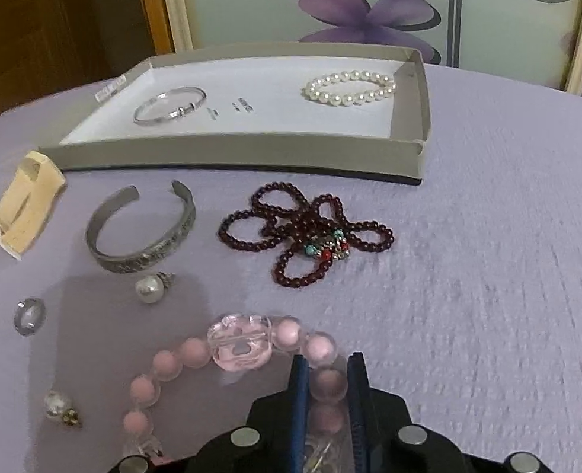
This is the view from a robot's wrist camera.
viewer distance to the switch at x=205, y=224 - Not in frame
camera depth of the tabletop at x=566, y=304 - 132 millimeters
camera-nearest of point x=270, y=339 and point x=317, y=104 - Point x=270, y=339
